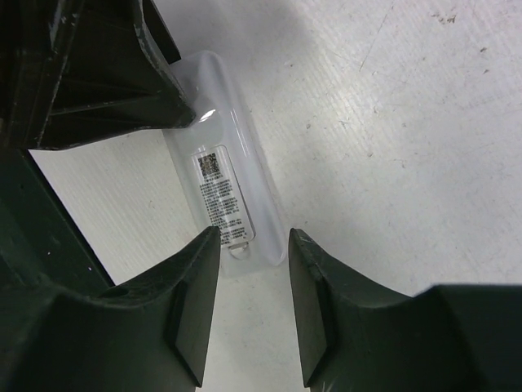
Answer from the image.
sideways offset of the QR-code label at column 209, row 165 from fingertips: left: 2.5cm
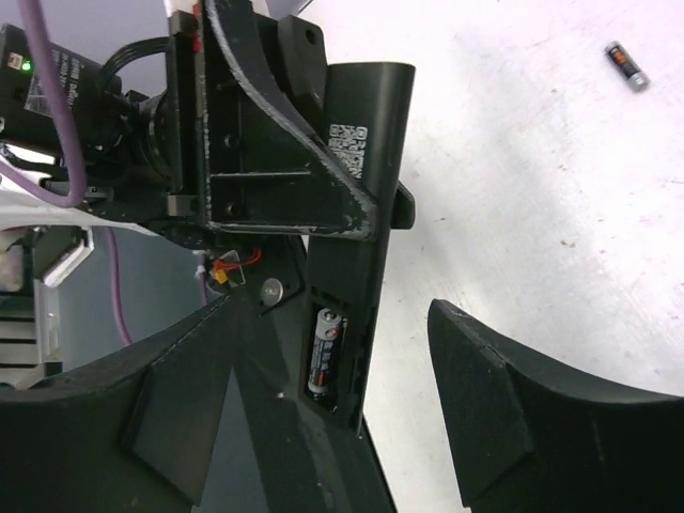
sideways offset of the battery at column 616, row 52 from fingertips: right: 20.9cm
